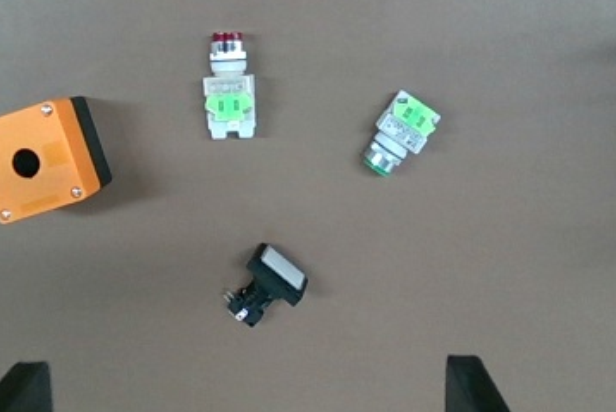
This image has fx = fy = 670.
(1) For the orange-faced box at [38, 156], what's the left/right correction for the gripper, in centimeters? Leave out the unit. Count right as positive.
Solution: -17.8
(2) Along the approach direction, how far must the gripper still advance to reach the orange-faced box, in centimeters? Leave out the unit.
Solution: 32.6
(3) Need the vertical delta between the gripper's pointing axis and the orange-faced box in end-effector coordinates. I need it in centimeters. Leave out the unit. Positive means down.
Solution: -0.8
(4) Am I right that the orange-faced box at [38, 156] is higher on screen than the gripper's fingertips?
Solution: yes
